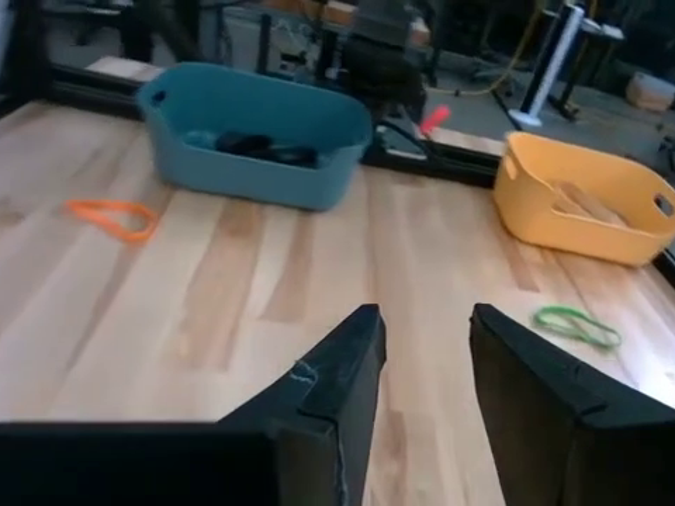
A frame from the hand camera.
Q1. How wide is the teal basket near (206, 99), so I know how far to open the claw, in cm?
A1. ~19 cm

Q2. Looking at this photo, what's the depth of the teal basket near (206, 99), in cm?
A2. ~49 cm

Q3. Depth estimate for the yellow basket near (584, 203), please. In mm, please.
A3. ~579 mm

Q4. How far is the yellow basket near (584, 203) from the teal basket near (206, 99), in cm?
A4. ~47 cm

